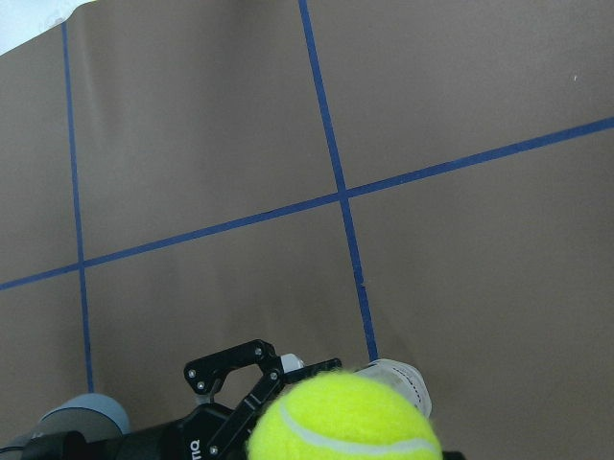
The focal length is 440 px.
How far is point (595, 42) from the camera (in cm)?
42.4
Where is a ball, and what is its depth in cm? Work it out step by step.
Position in the image: (340, 414)
Endpoints: (262, 415), (422, 415)
Apparent size = 422 - 262 = 160 px
True size ≈ 5.3 cm
Distance from the camera = focal length * true size / apparent size = 440 * 5.3 / 160 = 14.6 cm
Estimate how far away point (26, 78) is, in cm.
73.0
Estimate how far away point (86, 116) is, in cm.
66.8
